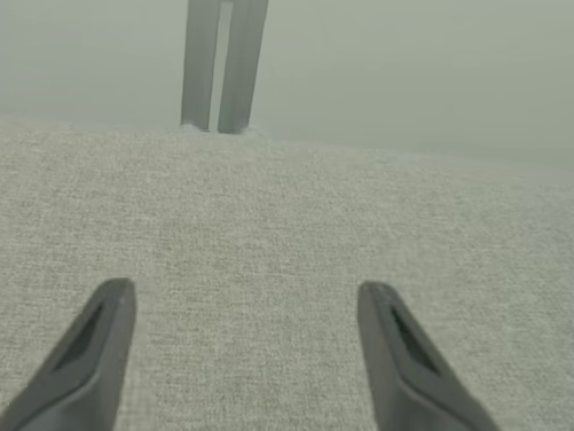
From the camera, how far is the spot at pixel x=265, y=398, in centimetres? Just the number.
17.5
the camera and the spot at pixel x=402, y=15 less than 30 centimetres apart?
No.
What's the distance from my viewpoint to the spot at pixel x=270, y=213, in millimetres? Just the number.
269
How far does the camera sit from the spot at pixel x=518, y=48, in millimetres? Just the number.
670
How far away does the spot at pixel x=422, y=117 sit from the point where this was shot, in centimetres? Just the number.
69.7
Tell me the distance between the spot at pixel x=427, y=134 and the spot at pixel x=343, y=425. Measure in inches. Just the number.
22.9
